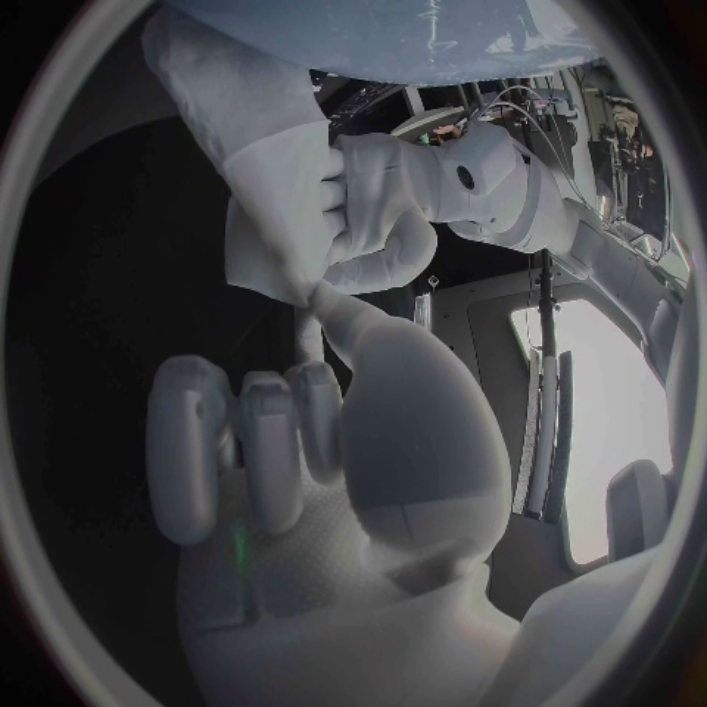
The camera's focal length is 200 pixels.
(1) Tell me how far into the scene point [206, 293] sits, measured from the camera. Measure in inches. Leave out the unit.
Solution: 16.3
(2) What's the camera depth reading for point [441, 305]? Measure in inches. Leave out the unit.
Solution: 96.9
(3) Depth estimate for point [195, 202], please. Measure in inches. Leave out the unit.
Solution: 14.8
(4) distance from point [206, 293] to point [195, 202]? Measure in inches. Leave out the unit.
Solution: 8.4
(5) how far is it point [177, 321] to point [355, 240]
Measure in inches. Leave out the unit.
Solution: 17.0
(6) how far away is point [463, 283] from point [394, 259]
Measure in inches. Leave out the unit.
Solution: 116.1
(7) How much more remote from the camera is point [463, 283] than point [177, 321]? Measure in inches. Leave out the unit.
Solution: 84.7
